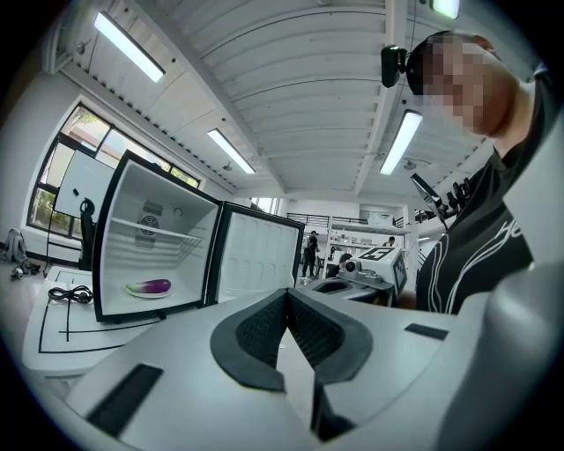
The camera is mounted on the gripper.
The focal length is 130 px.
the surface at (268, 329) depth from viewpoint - 7.8 cm
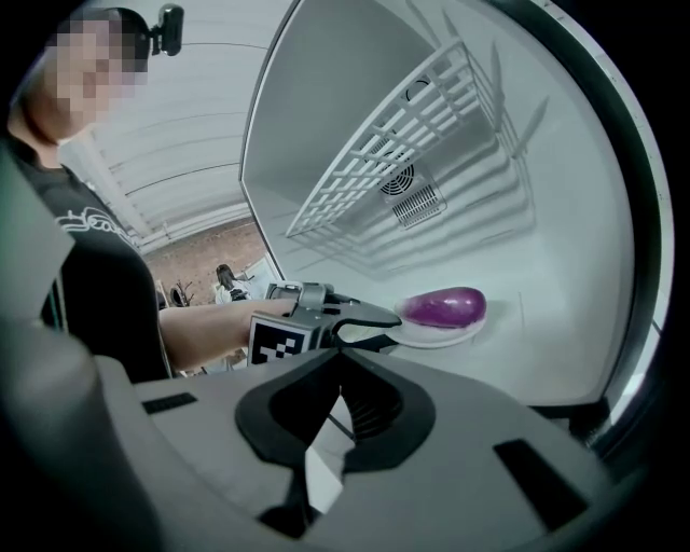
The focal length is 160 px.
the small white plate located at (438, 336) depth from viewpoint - 17.9 cm
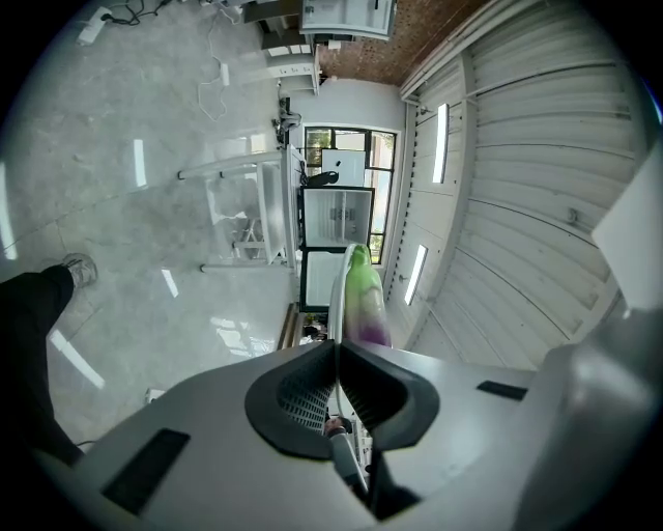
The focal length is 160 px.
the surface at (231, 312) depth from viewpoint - 139.2 cm
